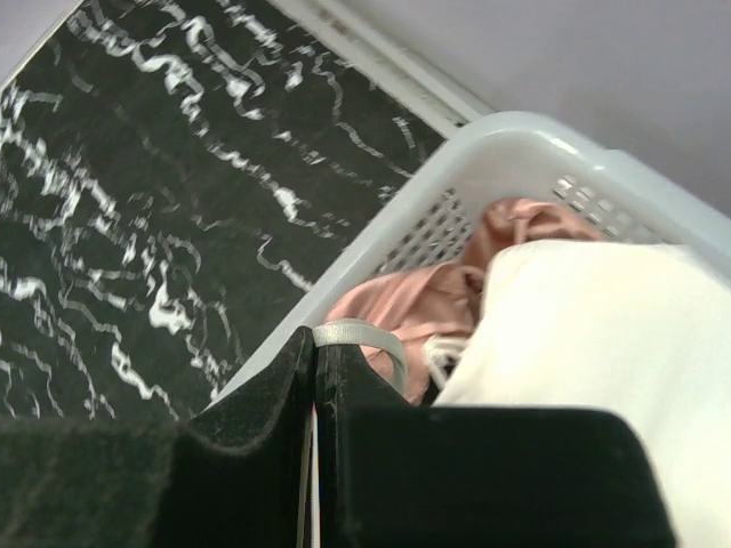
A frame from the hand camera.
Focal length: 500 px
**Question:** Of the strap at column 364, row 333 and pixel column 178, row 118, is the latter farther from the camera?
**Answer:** yes

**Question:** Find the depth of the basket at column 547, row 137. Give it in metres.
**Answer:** 0.231

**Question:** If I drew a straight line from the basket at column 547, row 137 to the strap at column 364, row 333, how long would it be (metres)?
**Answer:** 0.150

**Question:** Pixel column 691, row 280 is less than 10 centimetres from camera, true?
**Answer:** no

